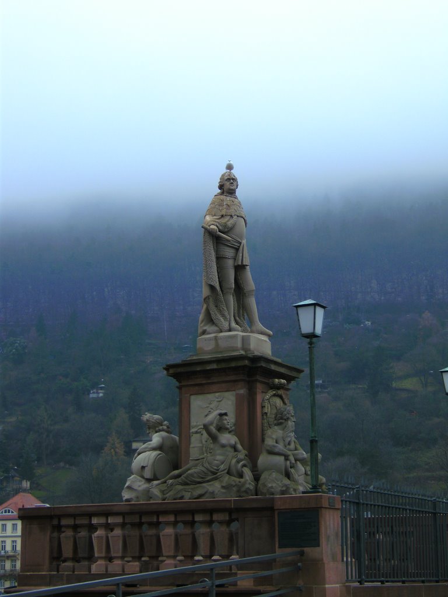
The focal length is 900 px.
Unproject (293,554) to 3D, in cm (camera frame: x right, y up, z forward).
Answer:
(89, -327, 1146)

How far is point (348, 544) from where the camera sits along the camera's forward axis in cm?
1250

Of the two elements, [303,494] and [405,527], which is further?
[405,527]

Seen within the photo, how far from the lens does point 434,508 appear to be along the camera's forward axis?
600 inches

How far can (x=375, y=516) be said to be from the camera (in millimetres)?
13383

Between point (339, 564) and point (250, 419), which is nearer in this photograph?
point (339, 564)

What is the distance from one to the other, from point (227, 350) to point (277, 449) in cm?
221

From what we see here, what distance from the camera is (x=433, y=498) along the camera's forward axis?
15.4m

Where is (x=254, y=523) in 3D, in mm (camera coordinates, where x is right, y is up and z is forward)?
(412, -3082, 12328)

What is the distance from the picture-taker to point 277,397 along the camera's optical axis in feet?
51.8

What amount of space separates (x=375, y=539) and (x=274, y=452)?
232 cm

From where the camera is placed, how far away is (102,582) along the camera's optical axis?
26.3 ft

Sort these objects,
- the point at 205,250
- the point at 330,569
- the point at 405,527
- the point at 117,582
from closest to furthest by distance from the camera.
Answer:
the point at 117,582 < the point at 330,569 < the point at 405,527 < the point at 205,250

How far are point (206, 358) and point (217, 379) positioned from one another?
0.42 metres

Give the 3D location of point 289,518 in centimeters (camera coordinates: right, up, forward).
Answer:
(86, -291, 1188)

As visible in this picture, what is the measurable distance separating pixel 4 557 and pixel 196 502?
69.3 m

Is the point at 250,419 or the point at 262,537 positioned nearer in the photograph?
the point at 262,537

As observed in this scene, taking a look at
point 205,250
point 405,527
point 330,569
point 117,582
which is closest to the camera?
point 117,582

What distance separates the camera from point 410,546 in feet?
46.2

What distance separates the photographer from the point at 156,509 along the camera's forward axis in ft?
43.0

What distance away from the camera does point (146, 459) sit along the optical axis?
1566 cm

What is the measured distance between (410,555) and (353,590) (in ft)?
7.53

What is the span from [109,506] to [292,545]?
3050 mm
